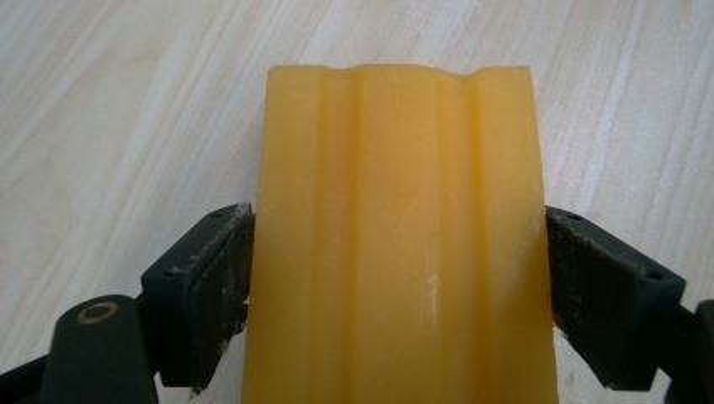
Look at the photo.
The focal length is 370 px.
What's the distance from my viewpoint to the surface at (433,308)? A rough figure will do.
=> Close to 0.08 meters.
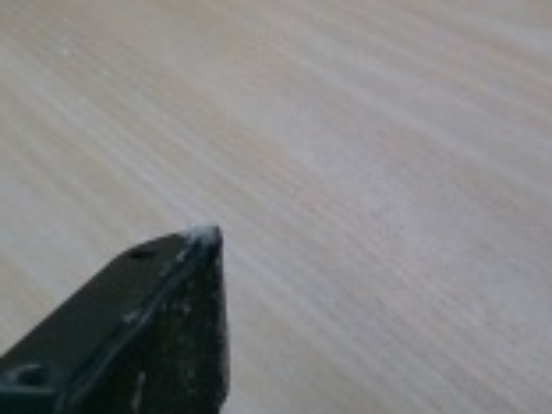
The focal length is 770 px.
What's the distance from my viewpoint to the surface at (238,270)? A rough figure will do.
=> Close to 0.17 meters.
